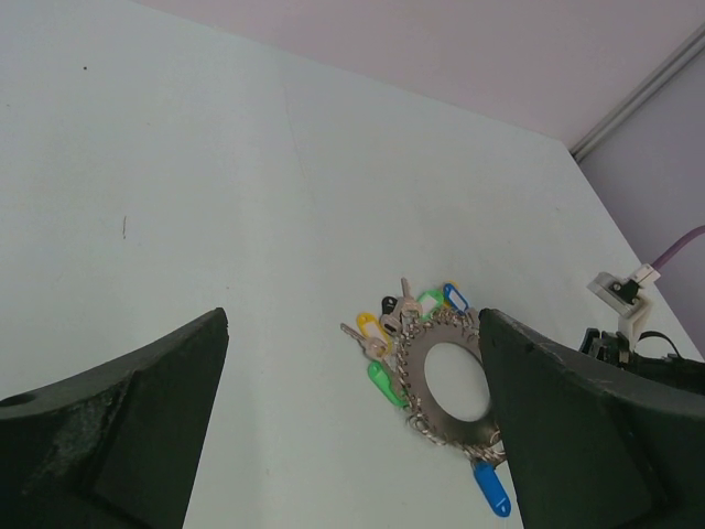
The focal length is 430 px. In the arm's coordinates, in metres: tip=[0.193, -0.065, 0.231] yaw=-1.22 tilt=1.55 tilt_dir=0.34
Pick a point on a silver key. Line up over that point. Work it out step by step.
Silver key: at (376, 347)
Going straight down, the gripper lands at: (226, 465)
Offset right in the picture: about 0.126 m
Offset up in the picture: about 0.123 m
Picture right, in the arm's axes = (cos(yaw), sin(yaw)) = (cos(-1.22), sin(-1.22)) = (0.344, -0.939)
Picture up, in the arm's axes = (-sin(yaw), cos(yaw)) = (0.939, 0.344)
Move = offset right * picture right + offset up * picture up = 0.126 * (0.344, -0.939) + 0.123 * (0.939, 0.344) = (0.159, -0.076) m
Goal = tip + move = (0.193, -0.065) + (0.159, -0.076) = (0.352, -0.141) m
Distance to move = sqrt(0.159^2 + (-0.076)^2) = 0.176 m
Lined up to begin with (within 0.02 m)? 0.176 >= 0.02, so no
